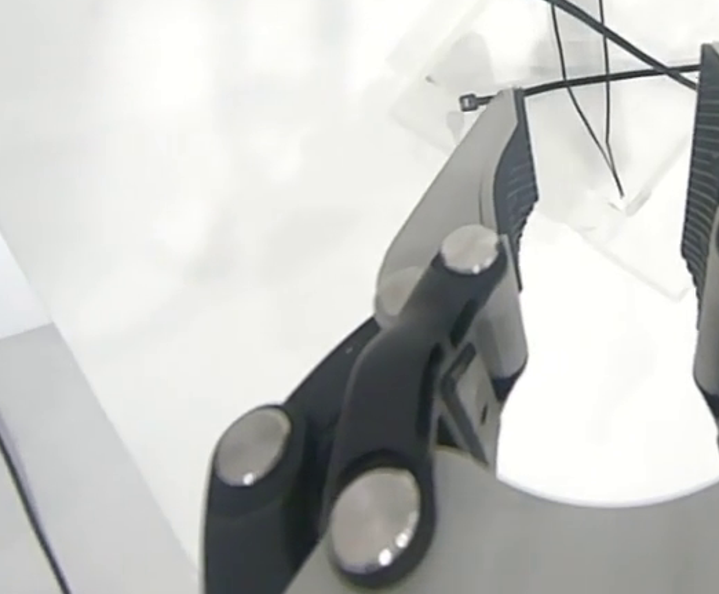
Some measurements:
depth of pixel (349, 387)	8.3 centimetres.
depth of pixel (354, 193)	19.3 centimetres.
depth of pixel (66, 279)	21.1 centimetres.
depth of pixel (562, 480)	24.9 centimetres.
